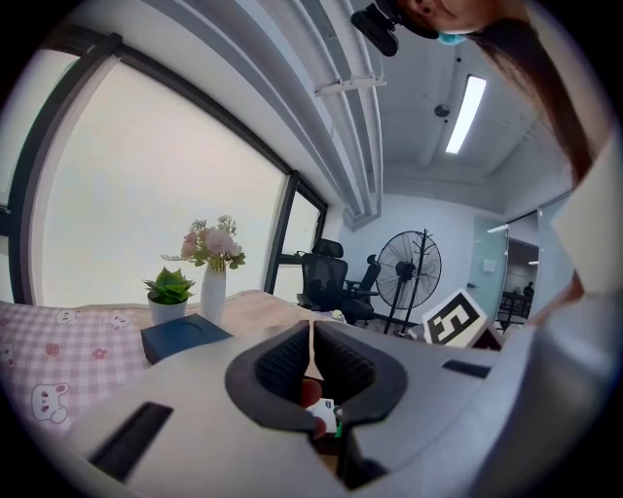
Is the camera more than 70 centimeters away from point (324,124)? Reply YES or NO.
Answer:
YES
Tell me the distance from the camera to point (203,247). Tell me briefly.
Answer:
Roughly 34 centimeters from the viewpoint.
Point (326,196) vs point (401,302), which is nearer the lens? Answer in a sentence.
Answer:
That would be point (401,302).
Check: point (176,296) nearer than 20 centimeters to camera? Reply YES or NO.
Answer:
NO
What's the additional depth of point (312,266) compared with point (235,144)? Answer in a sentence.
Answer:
The gap is 60 centimeters.
